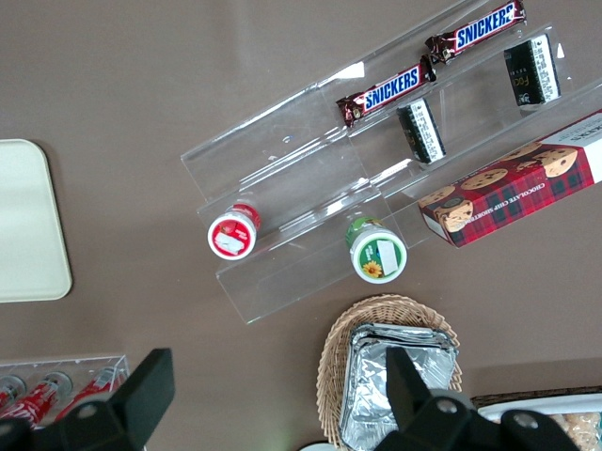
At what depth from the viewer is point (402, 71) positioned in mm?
460

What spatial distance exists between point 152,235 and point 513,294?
588 millimetres

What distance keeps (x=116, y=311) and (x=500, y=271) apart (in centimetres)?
62.9

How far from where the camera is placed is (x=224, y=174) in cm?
55.8

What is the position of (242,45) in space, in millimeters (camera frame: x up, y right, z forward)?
(247, -90, 521)

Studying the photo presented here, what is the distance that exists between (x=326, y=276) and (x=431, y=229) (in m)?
0.14

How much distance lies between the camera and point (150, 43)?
1.703ft

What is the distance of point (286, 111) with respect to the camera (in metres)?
0.54

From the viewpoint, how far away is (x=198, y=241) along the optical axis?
1.920 feet

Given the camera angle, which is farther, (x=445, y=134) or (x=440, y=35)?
(x=445, y=134)

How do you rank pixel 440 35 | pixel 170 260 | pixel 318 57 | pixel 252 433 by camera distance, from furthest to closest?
pixel 252 433 → pixel 170 260 → pixel 318 57 → pixel 440 35

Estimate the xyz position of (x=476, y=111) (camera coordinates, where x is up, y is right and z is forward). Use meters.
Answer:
(0.163, 0.247, 0.547)

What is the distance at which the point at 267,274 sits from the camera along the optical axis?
1.636ft

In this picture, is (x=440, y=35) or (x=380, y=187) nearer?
(x=440, y=35)

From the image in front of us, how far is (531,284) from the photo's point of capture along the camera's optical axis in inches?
24.16

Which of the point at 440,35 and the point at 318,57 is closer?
the point at 440,35

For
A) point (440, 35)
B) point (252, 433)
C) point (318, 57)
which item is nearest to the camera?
point (440, 35)

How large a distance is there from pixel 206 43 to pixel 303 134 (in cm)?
18.2

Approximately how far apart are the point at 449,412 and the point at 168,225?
545 millimetres

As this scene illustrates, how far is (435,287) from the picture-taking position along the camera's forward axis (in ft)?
2.00

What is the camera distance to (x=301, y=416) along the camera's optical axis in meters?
0.66

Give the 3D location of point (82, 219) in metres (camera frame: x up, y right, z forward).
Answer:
(0.005, -0.344, 0.575)

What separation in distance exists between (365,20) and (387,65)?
6.7 centimetres
